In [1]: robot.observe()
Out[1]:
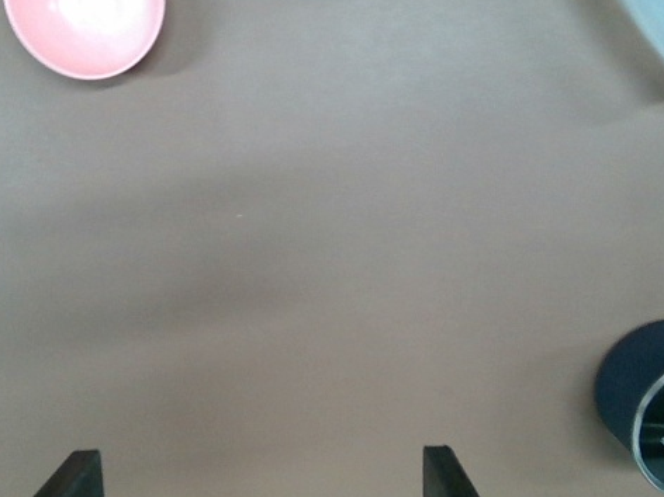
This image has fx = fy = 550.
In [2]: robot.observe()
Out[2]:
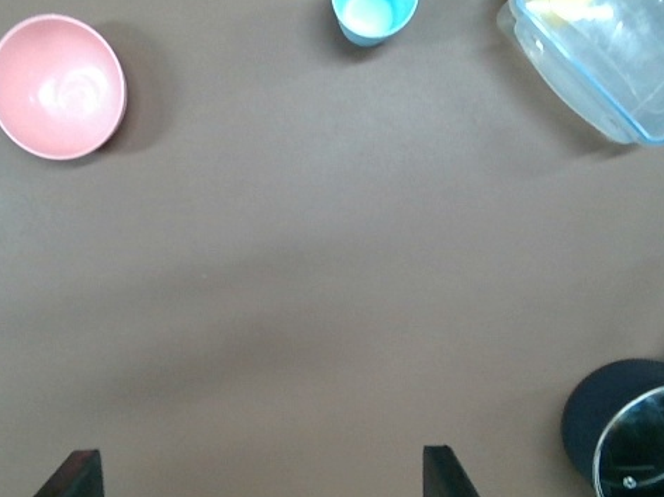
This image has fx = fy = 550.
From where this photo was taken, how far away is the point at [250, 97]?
56.8cm or so.
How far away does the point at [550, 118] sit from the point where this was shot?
Roughly 57.6cm from the viewpoint.
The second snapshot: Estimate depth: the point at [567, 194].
That's 58.7cm.
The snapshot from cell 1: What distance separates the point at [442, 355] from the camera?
Maybe 60.5cm.
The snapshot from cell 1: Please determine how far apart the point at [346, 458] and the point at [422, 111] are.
39.9cm
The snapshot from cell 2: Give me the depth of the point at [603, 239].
It's about 59.5cm away.
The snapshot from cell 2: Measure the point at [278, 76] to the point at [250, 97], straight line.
roughly 3.8cm
